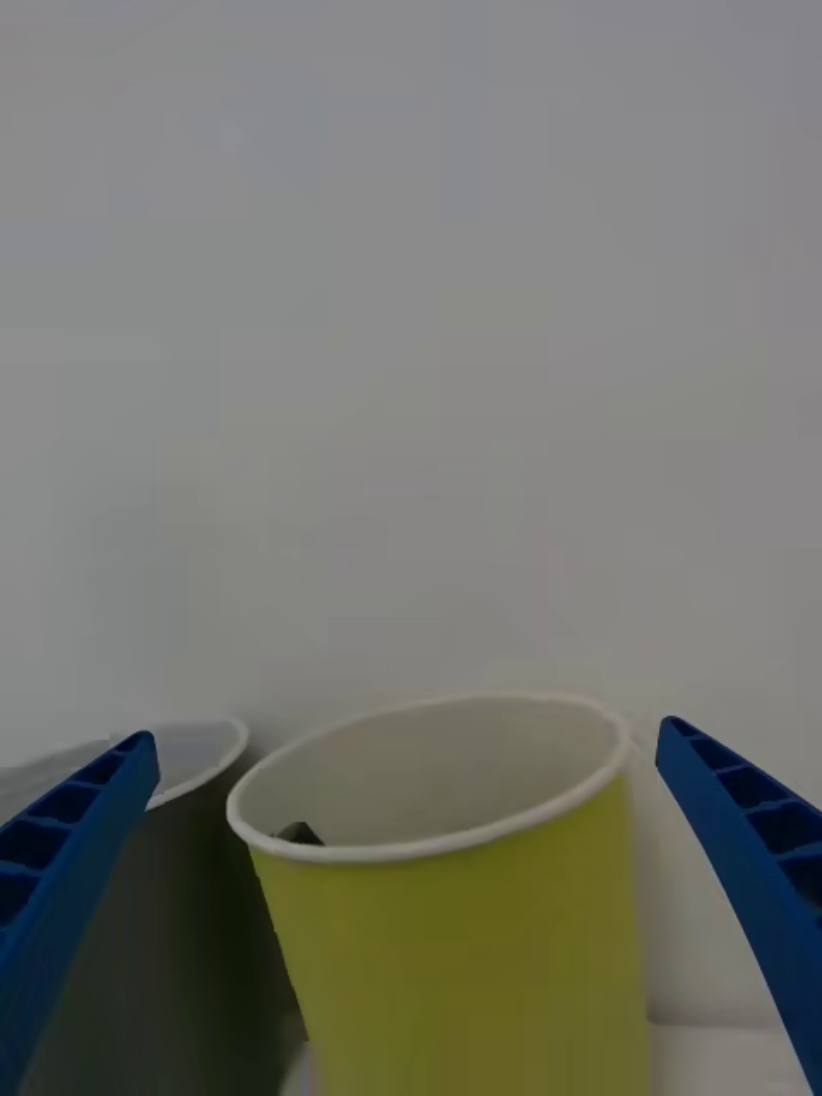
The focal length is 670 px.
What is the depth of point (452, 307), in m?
0.412
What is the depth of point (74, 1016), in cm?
35.1
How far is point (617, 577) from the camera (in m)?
0.406
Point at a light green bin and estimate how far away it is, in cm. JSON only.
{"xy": [461, 889], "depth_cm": 25.8}
